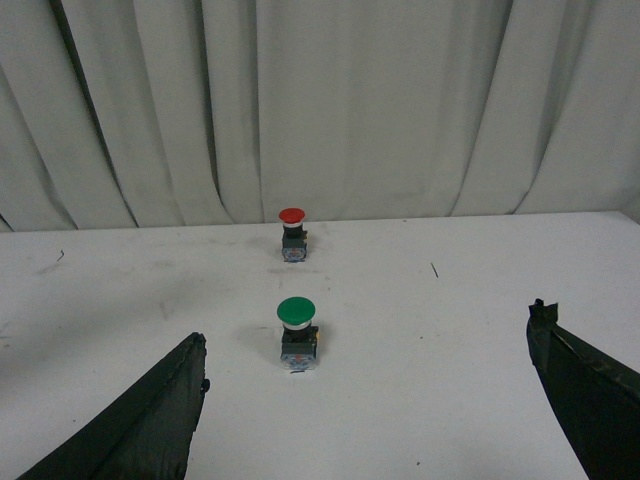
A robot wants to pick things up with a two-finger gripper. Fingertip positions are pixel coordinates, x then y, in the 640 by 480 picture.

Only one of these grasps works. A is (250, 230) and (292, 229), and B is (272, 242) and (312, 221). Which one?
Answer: B

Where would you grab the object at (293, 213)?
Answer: [[274, 231], [312, 230]]

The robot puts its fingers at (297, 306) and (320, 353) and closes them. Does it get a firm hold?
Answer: Yes

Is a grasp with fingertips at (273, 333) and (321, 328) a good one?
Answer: Yes

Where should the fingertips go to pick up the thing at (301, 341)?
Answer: [[269, 330], [326, 331]]

